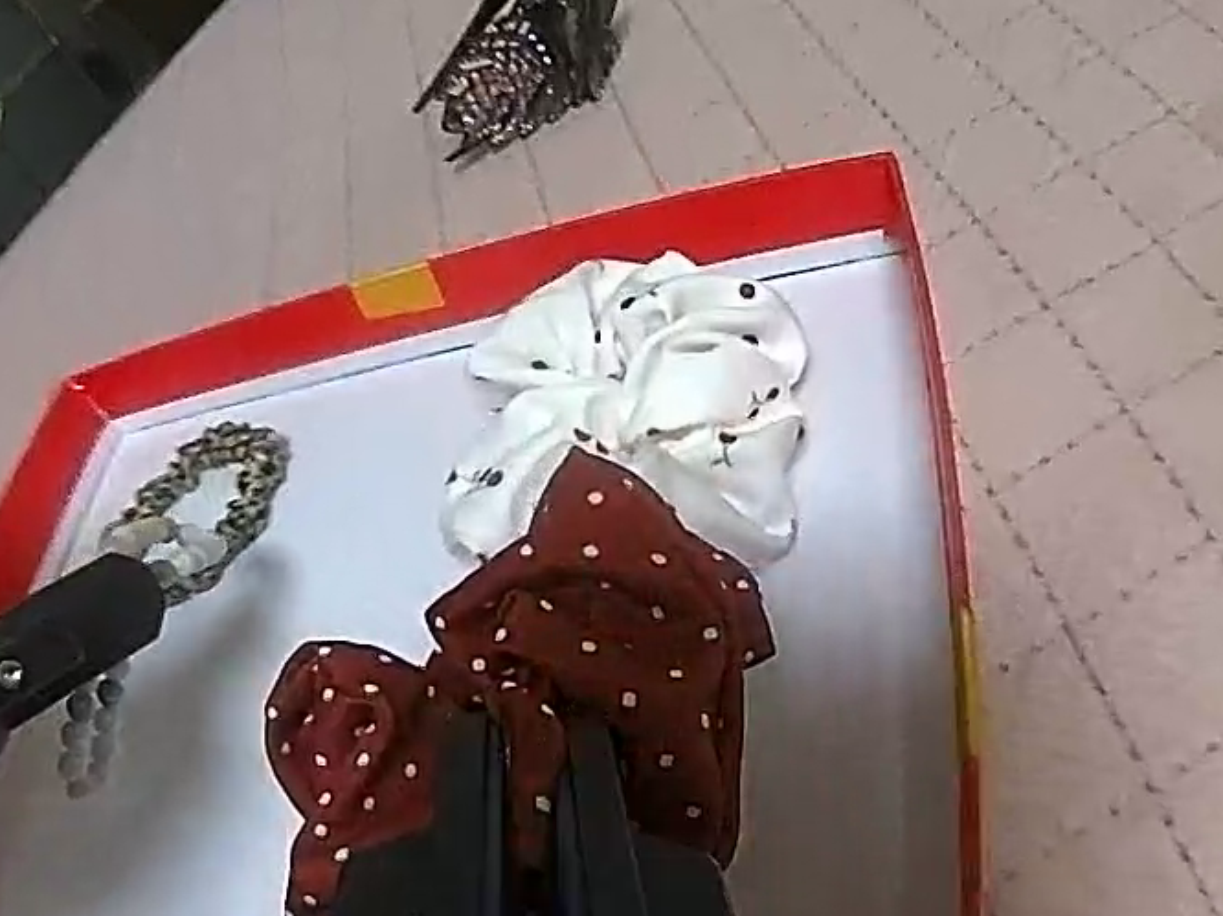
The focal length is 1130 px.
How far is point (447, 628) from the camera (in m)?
0.14
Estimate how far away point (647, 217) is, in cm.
26.7
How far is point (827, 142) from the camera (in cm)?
30.1
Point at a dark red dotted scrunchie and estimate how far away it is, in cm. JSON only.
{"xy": [581, 641], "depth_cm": 13.6}
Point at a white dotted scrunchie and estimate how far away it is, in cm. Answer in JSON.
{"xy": [654, 384], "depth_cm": 21.8}
